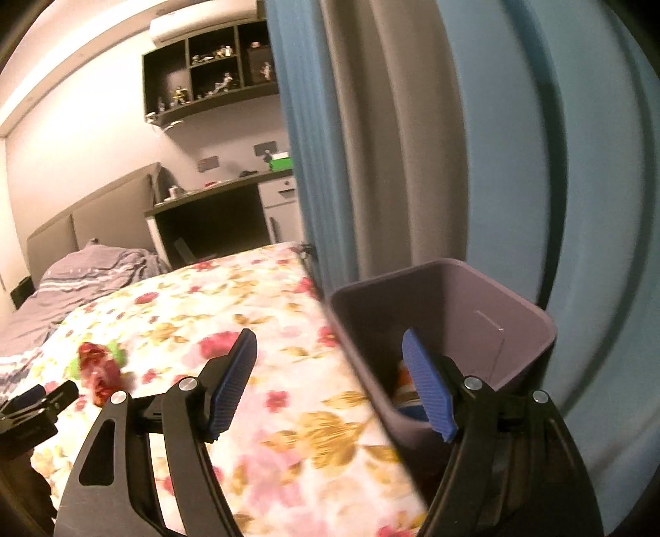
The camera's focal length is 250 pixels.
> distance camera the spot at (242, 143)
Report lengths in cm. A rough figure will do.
I'd estimate 173 centimetres.
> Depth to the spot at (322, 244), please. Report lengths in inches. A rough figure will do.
43 inches.
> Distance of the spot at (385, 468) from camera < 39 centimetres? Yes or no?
yes
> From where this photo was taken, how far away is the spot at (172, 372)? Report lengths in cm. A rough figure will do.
Around 29 centimetres.
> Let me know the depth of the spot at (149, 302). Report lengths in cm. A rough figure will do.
The spot at (149, 302) sits about 50 centimetres away.
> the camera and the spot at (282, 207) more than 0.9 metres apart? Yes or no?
yes
